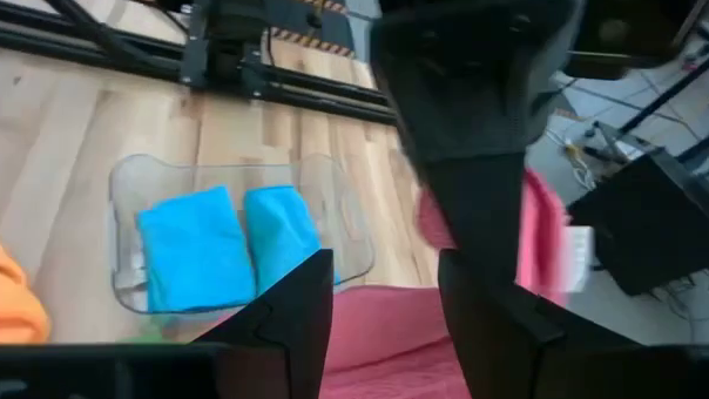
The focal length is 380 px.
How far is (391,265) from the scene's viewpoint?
561 mm

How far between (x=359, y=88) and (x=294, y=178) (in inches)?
10.81

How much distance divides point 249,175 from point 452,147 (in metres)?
0.478

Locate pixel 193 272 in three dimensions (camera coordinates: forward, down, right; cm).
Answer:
(40.1, 7.8, -17.1)

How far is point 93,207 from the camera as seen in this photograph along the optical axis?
441 millimetres

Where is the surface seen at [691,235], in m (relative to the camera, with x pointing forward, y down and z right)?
(1.821, 0.175, 1.646)

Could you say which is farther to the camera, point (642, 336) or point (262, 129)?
point (642, 336)

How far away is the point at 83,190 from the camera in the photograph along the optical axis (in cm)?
44.7

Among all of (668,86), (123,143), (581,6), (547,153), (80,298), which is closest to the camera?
(581,6)

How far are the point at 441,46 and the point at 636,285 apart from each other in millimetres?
2520

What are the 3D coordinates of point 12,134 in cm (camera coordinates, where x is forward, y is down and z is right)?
(45.3, -7.8, -41.2)

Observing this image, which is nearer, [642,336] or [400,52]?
[400,52]

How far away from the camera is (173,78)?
591 mm

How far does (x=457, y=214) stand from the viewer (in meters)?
0.109

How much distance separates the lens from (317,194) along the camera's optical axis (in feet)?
1.912

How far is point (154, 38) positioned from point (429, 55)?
2.097ft

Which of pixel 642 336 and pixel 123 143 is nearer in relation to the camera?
pixel 123 143

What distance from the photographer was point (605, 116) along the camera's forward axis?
2962 millimetres

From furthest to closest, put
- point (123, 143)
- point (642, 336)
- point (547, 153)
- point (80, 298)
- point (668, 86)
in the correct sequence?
point (668, 86), point (547, 153), point (642, 336), point (123, 143), point (80, 298)

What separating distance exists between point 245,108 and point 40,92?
26.9cm

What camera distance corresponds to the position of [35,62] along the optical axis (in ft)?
1.705

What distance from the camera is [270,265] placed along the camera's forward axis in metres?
0.433

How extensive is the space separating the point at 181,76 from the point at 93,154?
0.584ft
